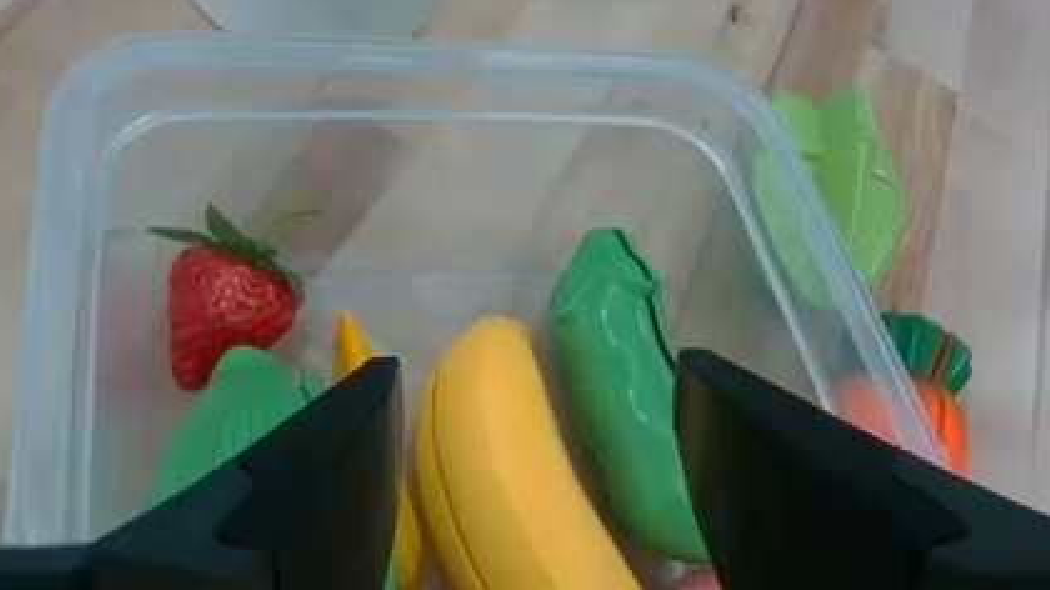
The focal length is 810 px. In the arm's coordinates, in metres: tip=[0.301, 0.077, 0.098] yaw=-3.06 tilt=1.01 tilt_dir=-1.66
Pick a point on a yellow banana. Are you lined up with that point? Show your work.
Yellow banana: at (538, 573)
Where the gripper would land, going straight down: (392, 579)
Error right in the image ≈ 0.023 m
Error up in the image ≈ -0.006 m
Image right, in the arm's axes = (cos(yaw), sin(yaw)) = (cos(-3.06), sin(-3.06)) = (-0.997, -0.082)
Image up, in the arm's axes = (-sin(yaw), cos(yaw)) = (0.082, -0.997)
Move = error right × image right + error up × image up = 0.023 × (-0.997, -0.082) + (-0.006) × (0.082, -0.997) = (-0.023, 0.004) m
New position = tip + move = (0.301, 0.077) + (-0.023, 0.004) = (0.278, 0.081) m
Distance to move = √((-0.023)² + 0.004²) = 0.023 m
Lined up (within 0.02 m)? 0.023 ≥ 0.02, so no
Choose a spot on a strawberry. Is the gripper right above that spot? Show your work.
Strawberry: at (233, 286)
Where the gripper would land, going straight down: (392, 579)
Error right in the image ≈ -0.046 m
Error up in the image ≈ 0.051 m
Image right, in the arm's axes = (cos(yaw), sin(yaw)) = (cos(-3.06), sin(-3.06)) = (-0.997, -0.082)
Image up, in the arm's axes = (-sin(yaw), cos(yaw)) = (0.082, -0.997)
Move = error right × image right + error up × image up = -0.046 × (-0.997, -0.082) + 0.051 × (0.082, -0.997) = (0.050, -0.047) m
New position = tip + move = (0.301, 0.077) + (0.050, -0.047) = (0.351, 0.030) m
Distance to move = √(0.050² + (-0.047)²) = 0.069 m
Lined up (within 0.02 m)? 0.069 ≥ 0.02, so no
